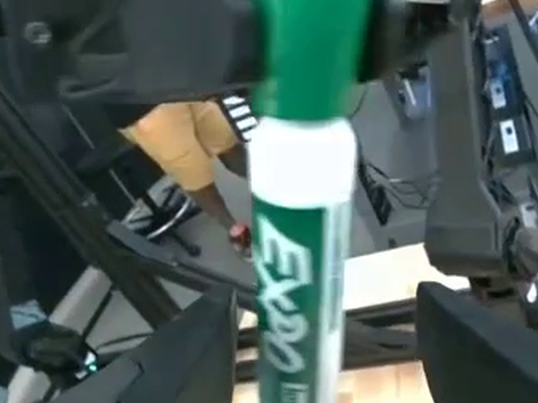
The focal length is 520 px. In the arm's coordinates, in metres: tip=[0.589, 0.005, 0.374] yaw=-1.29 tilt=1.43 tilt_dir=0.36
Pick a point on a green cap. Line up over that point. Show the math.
Green cap: pixel (313, 34)
Where the gripper would land: (335, 309)
Offset right in the image: about 0.022 m, after correcting for the viewing angle (in raw pixels, the point is left of the landing spot)
Offset up in the image: about -0.016 m, after correcting for the viewing angle (in raw pixels, the point is above the landing spot)
Image right, in the arm's axes = (cos(yaw), sin(yaw)) = (cos(-1.29), sin(-1.29)) = (0.277, -0.961)
Image up, in the arm's axes = (-sin(yaw), cos(yaw)) = (0.961, 0.277)
Move = offset right * image right + offset up * image up = 0.022 * (0.277, -0.961) + (-0.016) * (0.961, 0.277) = (-0.009, -0.026) m
Target = tip + move = (0.589, 0.005) + (-0.009, -0.026) = (0.580, -0.021) m
Length of the move = sqrt((-0.009)^2 + (-0.026)^2) = 0.028 m
Lined up already (within 0.02 m)? 0.028 >= 0.02, so no
